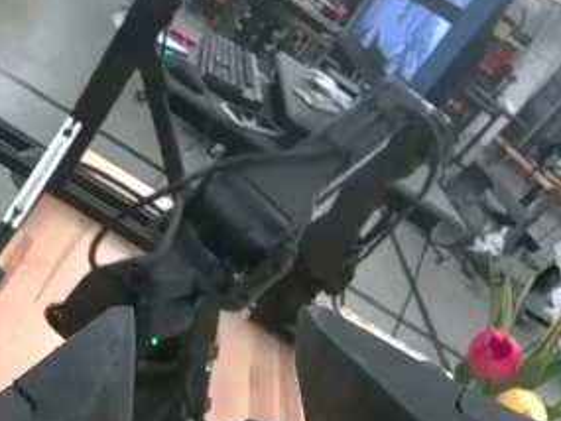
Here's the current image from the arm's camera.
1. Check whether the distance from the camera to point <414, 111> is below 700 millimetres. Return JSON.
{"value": true}
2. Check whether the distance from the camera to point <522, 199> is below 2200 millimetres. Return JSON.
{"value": false}
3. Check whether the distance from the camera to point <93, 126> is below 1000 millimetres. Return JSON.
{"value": true}
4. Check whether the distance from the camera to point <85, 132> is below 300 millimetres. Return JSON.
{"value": false}
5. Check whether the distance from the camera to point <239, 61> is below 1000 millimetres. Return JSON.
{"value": false}
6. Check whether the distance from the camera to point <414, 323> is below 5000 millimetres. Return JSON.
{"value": true}
